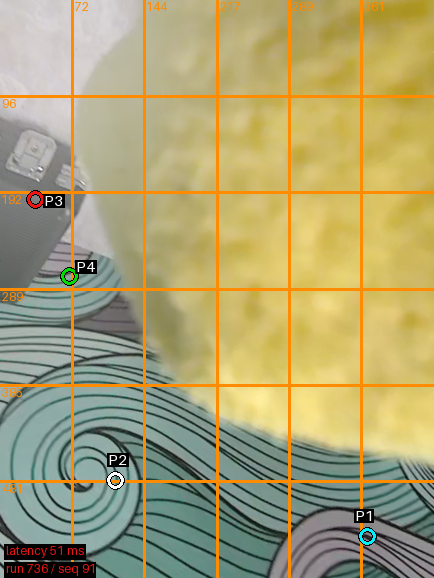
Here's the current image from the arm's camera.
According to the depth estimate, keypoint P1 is 71.3 centimetres from the camera.
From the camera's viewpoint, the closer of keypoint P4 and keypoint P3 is keypoint P3.
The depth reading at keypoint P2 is 62.4 centimetres.
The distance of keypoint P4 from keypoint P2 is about 20.9 centimetres.
